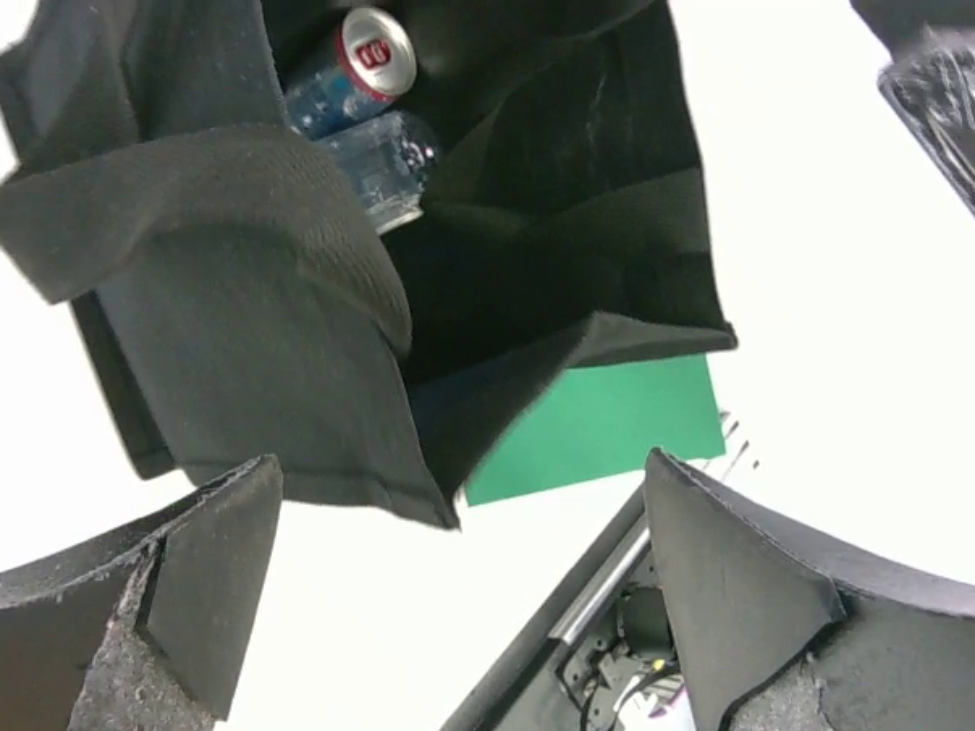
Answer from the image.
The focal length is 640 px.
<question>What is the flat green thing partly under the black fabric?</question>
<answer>It is a plain green sheet, like paper or card.</answer>
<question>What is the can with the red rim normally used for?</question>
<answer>It is normally used to hold a drink.</answer>
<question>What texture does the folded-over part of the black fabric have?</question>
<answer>Fine ribbed lines</answer>
<question>Give the along-axis distance from the fingertip plane to the red-topped can @ (374, 46). In centimetres, please.</question>
<answer>31.0 centimetres</answer>
